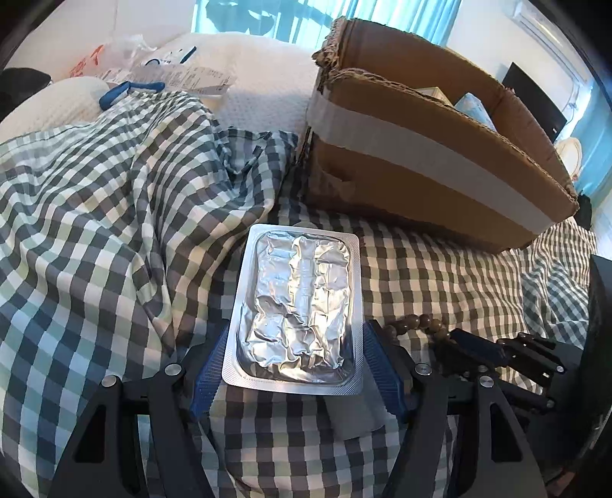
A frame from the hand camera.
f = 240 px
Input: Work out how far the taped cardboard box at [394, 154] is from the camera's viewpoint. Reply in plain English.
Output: In this image, the depth of the taped cardboard box at [394, 154] is roughly 126 mm.
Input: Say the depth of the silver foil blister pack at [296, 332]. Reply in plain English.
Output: The silver foil blister pack at [296, 332] has a depth from the camera of 105 mm.
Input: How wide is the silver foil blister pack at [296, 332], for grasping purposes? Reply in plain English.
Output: The silver foil blister pack at [296, 332] has a width of 64 mm.
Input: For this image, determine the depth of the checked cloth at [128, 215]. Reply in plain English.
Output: Looking through the camera, the checked cloth at [128, 215] is about 139 mm away.
